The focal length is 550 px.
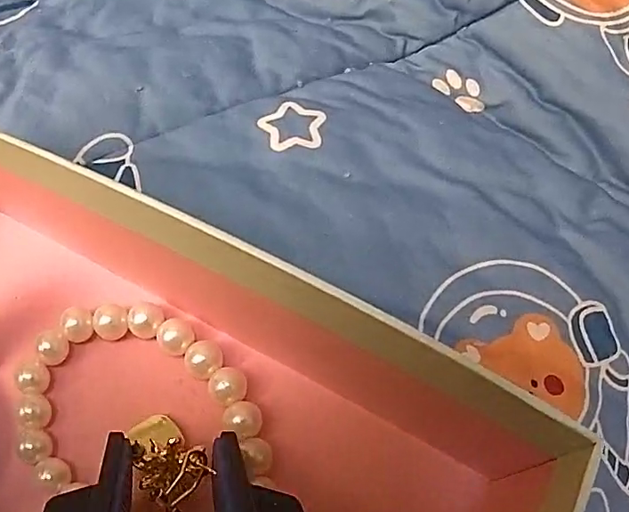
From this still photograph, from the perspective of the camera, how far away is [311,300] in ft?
0.350

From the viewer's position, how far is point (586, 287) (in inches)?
6.57

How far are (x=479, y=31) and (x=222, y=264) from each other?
0.153 m

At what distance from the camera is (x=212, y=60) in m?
0.193

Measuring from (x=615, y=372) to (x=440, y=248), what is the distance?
0.232ft

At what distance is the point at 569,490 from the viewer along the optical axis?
0.093 meters

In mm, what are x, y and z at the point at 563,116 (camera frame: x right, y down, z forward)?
(100, -54, 194)

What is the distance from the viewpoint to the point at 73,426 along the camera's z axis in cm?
12.5

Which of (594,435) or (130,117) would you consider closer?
(594,435)

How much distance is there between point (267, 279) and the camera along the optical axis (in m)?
0.108

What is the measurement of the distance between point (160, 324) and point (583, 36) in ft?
0.606

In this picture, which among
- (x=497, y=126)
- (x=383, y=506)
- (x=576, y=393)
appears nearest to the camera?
(x=383, y=506)

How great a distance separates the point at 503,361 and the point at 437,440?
3.5 cm

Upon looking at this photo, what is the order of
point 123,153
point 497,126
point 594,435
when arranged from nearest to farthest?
point 594,435, point 123,153, point 497,126

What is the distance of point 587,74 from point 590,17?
0.073ft

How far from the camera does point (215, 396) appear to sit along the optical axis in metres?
0.131

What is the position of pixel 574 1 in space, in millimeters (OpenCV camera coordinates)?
(105, -96, 177)

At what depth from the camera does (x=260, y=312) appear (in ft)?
0.399

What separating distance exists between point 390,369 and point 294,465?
0.038m

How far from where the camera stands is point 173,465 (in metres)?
0.121

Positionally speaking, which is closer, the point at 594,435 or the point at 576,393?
the point at 594,435

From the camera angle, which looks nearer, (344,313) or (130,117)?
(344,313)

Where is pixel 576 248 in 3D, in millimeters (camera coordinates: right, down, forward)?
(91, -4, 174)
